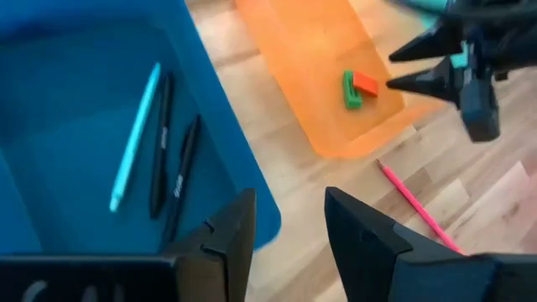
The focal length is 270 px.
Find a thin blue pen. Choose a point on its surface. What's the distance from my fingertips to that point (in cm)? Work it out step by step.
Where the fingertips would meet: pixel (295, 201), depth ≈ 11.0 cm
Thin blue pen: pixel (126, 167), depth ≈ 24.6 cm
Forward = object depth − fingertip depth = 24.6 − 11.0 = 13.6 cm
Right of the fingertips ≈ -14.1 cm
Down from the fingertips ≈ -0.6 cm
Straight-line distance = √(forward² + right² + down²) = √(13.6² + (-14.1)² + (-0.6)²) = 19.6 cm
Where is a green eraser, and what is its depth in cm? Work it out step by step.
Location: (351, 93)
Opposite edges: (347, 71), (355, 108)
Size in the image = √((355 − 347)² + (108 − 71)²) = 38 px
True size ≈ 5.0 cm
Distance from the camera = focal length × true size / size in the image = 270 × 5.0 / 38 = 35.5 cm
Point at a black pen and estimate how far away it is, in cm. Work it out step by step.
Location: (159, 187)
Opposite edges: (156, 218), (170, 72)
Size in the image = √((170 − 156)² + (218 − 72)²) = 147 px
True size ≈ 14.5 cm
Distance from the camera = focal length × true size / size in the image = 270 × 14.5 / 147 = 26.6 cm
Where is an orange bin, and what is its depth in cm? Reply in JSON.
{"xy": [314, 42], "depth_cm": 35.1}
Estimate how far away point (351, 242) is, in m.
0.081
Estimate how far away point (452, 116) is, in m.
0.412
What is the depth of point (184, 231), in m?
0.257
